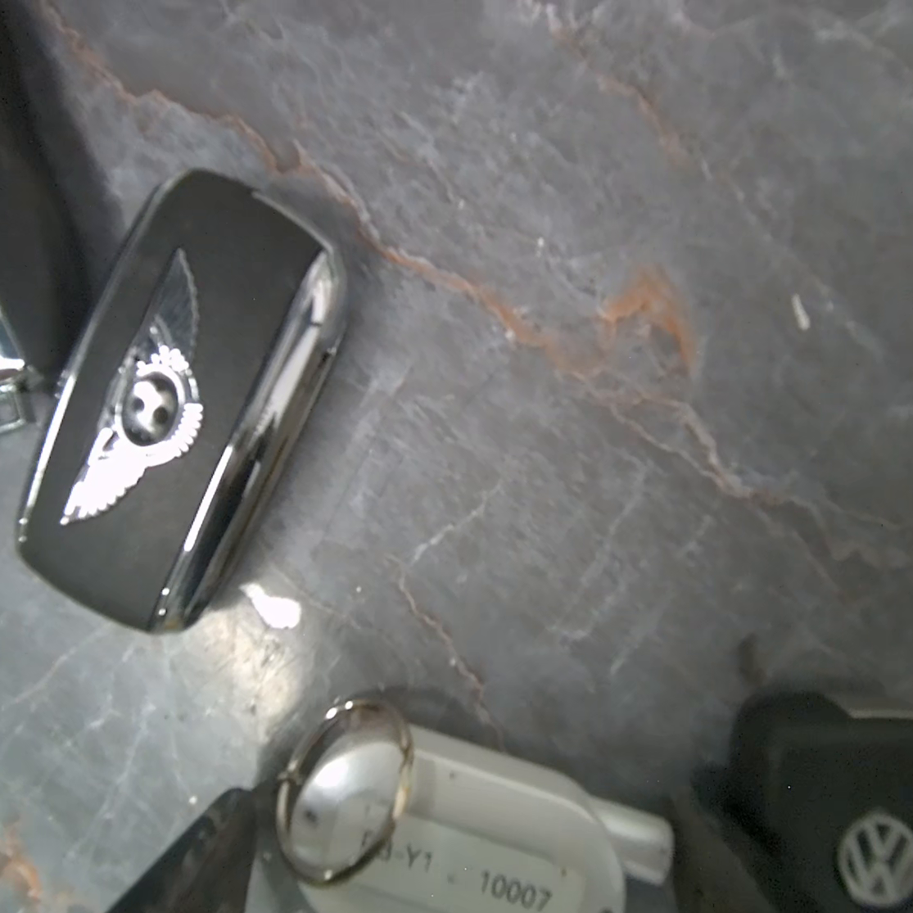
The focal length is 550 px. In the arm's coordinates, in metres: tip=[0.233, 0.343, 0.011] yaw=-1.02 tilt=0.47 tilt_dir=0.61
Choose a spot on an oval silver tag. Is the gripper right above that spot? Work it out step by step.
Oval silver tag: pixel (485, 885)
Where the gripper would land: (466, 802)
Error right in the image ~ 0.004 m
Error up in the image ~ -0.005 m
Image right, in the arm's axes = (cos(yaw), sin(yaw)) = (cos(-1.02), sin(-1.02)) = (0.523, -0.852)
Image up, in the arm's axes = (-sin(yaw), cos(yaw)) = (0.852, 0.523)
Move = error right * image right + error up * image up = 0.004 * (0.523, -0.852) + (-0.005) * (0.852, 0.523) = (-0.002, -0.006) m
New position = tip + move = (0.233, 0.343) + (-0.002, -0.006) = (0.231, 0.337) m
Length of the move = sqrt((-0.002)**2 + (-0.006)**2) = 0.006 m
Lined up (within 0.02 m)? 0.006 < 0.02, so yes
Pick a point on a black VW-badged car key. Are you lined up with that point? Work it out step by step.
Black VW-badged car key: pixel (867, 833)
Where the gripper would land: (466, 802)
Error right in the image ~ 0.059 m
Error up in the image ~ 0.005 m (as if seen from straight overhead; perspective puts the point's pixel below the landing spot)
Image right, in the arm's axes = (cos(yaw), sin(yaw)) = (cos(-1.02), sin(-1.02)) = (0.523, -0.852)
Image up, in the arm's axes = (-sin(yaw), cos(yaw)) = (0.852, 0.523)
Move = error right * image right + error up * image up = 0.059 * (0.523, -0.852) + 0.005 * (0.852, 0.523) = (0.035, -0.048) m
New position = tip + move = (0.233, 0.343) + (0.035, -0.048) = (0.268, 0.295) m
Length of the move = sqrt(0.035**2 + (-0.048)**2) = 0.059 m
Lined up (within 0.02 m)? 0.059 >= 0.02, so no
